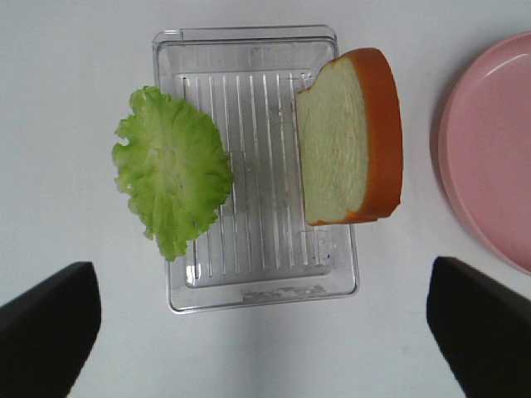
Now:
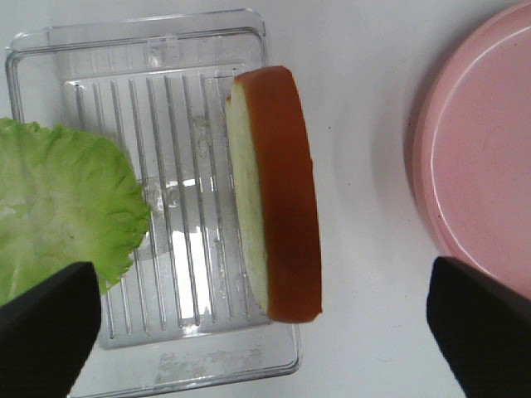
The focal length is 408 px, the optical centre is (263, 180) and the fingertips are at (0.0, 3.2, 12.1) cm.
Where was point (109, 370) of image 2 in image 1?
[199, 297]
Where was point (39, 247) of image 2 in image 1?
[166, 185]
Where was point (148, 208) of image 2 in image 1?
[232, 174]
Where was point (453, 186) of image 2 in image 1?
[468, 171]
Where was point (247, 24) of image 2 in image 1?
[327, 34]
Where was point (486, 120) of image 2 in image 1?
[492, 122]
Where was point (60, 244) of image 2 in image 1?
[176, 188]
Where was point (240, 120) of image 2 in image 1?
[340, 82]
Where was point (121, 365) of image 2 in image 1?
[208, 294]
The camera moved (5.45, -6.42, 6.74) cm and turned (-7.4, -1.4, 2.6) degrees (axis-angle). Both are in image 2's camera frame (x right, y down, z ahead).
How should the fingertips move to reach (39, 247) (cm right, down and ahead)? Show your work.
In image 1: (166, 185)
Lens distortion: small
Without the rotation = (166, 185) rotated by (7.4, 1.4, -2.6) degrees = (175, 136)
Shift in x = 175 - 39 = 136 px
Pixels from centre = 175 - 263 = -88 px
Depth = (focal length · move right - pixels from centre · move ahead) / shift = (408 · 5.45 - (-88) · 6.74) / 136 = (2223.6 - (-593.12)) / 136 = 2816.72 / 136 = 20.7 cm
Right of the camera ≈ -11.2 cm
Down from the camera ≈ 3.3 cm
Offset = (right, down, depth) - fingertips = (-11.2, 3.3, 20.7) - (0.0, 3.2, 12.1) = (-11.2, 0.1, 8.6) cm
Between the fingers? no
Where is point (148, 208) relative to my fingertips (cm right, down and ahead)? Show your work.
In image 1: (232, 174)
Lens distortion: small
Without the rotation = (232, 174) rotated by (7.4, 1.4, -2.6) degrees = (240, 122)
Shift in x = 240 - 148 = 92 px
Pixels from centre = 240 - 263 = -23 px
Depth = (focal length · move right - pixels from centre · move ahead) / shift = (408 · 5.45 - (-23) · 6.74) / 92 = (2223.6 - (-155.02)) / 92 = 2378.62 / 92 = 25.9 cm
Right of the camera = (x - centre x) · depth / focal length = (148 - 263) · 25.9 / 408 = -7.3 cm
Down from the camera = (y - centre y) · depth / focal length = (208 - 180) · 25.9 / 408 = 1.8 cm
Offset = (right, down, depth) - fingertips = (-7.3, 1.8, 25.9) - (0.0, 3.2, 12.1) = (-7.3, -1.4, 13.8) cm
Between the fingers? no
